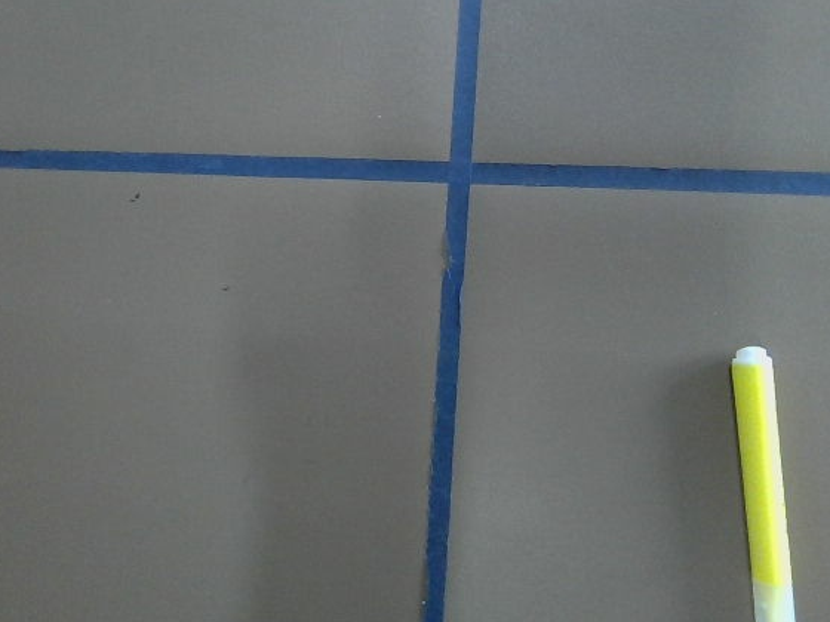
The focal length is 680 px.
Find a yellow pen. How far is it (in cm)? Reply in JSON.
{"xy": [753, 384], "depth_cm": 29.1}
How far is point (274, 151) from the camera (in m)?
0.333
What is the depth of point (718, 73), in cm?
30.9
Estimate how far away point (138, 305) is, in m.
0.339
